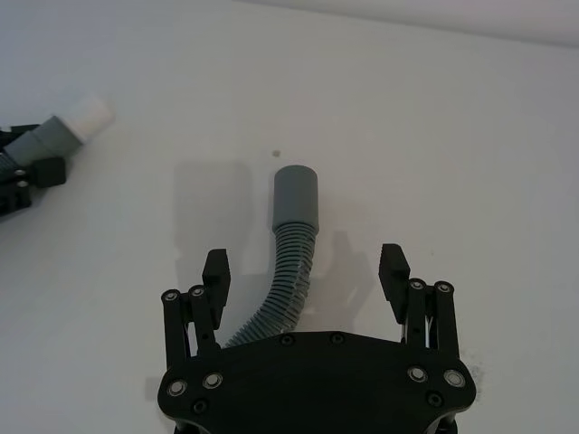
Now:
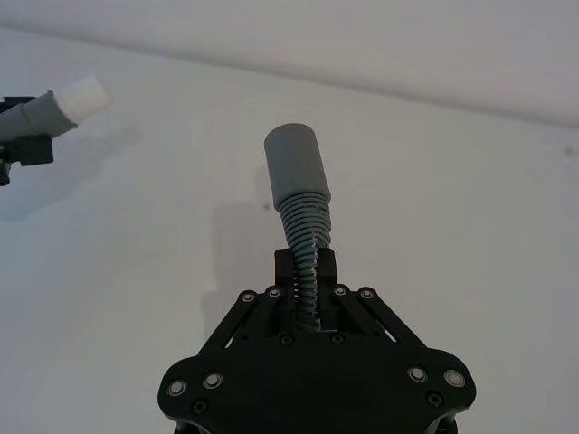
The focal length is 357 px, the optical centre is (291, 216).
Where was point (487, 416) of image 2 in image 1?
[535, 356]
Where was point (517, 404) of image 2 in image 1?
[563, 341]
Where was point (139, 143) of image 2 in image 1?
[111, 86]
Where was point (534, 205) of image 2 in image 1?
[560, 133]
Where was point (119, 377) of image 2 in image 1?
[129, 356]
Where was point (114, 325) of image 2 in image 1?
[114, 299]
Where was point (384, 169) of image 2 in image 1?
[398, 102]
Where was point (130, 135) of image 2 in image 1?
[98, 77]
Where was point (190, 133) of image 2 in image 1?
[170, 72]
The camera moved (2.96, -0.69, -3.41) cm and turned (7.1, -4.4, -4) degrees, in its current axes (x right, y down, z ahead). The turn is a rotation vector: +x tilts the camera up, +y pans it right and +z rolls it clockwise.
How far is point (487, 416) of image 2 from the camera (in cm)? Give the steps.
Same point in image 1: (535, 356)
Lens distortion: small
With the camera's turn undone = (535, 356) rotated by (-7.1, 4.4, 4) degrees = (582, 441)
Parallax in x = 582 - 487 = 95 px
Pixels from centre = 582 - 291 = 291 px
Depth = (focal length · move right - pixels from centre · move ahead) / parallax = (357 · 2.96 - 291 · (-3.41)) / 95 = (1056.72 - (-992.31)) / 95 = 2049.03 / 95 = 21.6 cm
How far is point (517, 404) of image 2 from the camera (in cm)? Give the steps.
Same point in image 1: (563, 341)
Lens distortion: small
With the camera's turn undone = (563, 341) rotated by (-7.1, 4.4, 4) degrees = (615, 426)
Parallax in x = 615 - 517 = 98 px
Pixels from centre = 615 - 291 = 324 px
Depth = (focal length · move right - pixels from centre · move ahead) / parallax = (357 · 2.96 - 324 · (-3.41)) / 98 = (1056.72 - (-1104.84)) / 98 = 2161.56 / 98 = 22.1 cm
